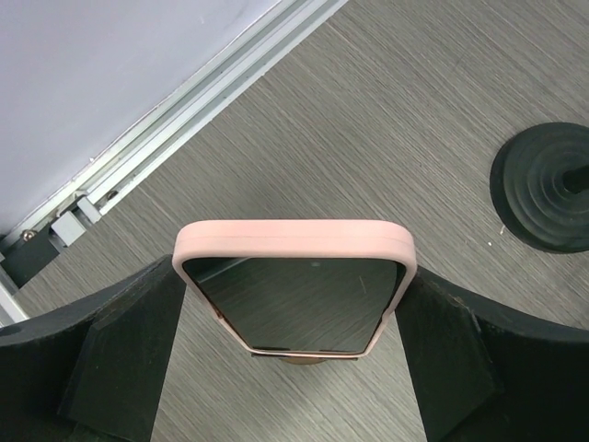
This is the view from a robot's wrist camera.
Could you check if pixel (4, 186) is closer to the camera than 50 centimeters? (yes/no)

Yes

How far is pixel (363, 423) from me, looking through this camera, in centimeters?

27.6 centimeters

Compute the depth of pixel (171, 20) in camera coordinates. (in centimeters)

29.8 centimeters

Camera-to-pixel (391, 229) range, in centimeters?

10.5 centimeters

